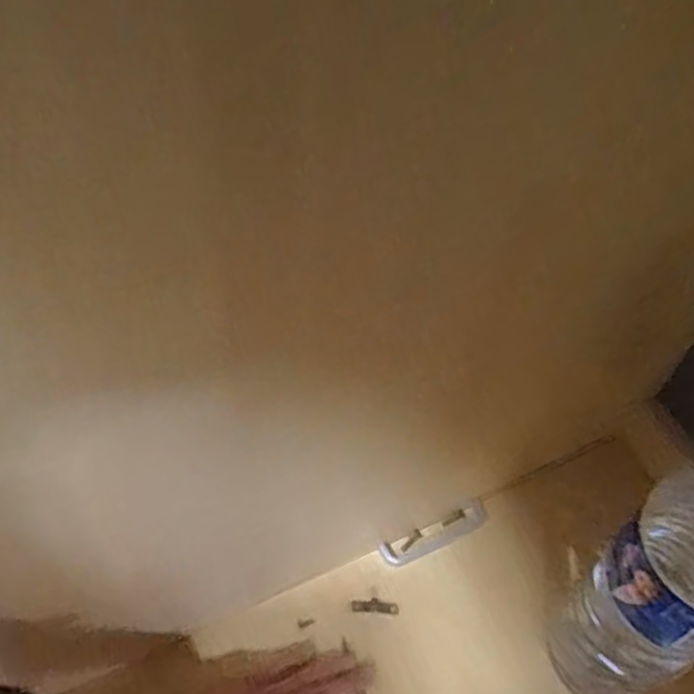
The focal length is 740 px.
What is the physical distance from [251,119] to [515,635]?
482 mm

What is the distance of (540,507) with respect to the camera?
2.220 ft

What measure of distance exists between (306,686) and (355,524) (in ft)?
0.395

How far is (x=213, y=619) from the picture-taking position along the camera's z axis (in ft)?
1.911

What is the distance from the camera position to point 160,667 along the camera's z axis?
561 millimetres

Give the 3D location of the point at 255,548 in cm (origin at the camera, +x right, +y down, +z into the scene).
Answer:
(-6.3, 13.9, 51.3)

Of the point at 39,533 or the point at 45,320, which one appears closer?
the point at 45,320

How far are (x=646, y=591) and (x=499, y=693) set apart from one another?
19.8cm

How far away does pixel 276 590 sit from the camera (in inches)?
23.80

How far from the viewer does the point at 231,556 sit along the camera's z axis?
1.645ft

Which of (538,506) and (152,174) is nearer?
(152,174)

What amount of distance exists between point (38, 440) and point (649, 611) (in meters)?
0.342

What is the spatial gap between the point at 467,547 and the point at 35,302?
18.43 inches

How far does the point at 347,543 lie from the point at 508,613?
145 millimetres

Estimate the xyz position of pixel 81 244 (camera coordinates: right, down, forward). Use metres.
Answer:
(-0.094, -0.036, 0.262)

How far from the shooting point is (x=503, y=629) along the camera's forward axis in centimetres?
59.9

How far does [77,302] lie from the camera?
278mm

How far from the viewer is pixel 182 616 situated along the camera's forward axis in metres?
0.534

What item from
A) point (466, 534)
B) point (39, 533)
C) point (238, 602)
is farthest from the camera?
point (466, 534)

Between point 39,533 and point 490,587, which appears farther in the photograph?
point 490,587

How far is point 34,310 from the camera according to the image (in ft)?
0.887

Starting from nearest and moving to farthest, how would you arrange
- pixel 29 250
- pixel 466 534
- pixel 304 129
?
pixel 29 250 < pixel 304 129 < pixel 466 534

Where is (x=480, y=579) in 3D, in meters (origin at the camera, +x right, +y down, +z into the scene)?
(0.112, 0.195, 0.623)
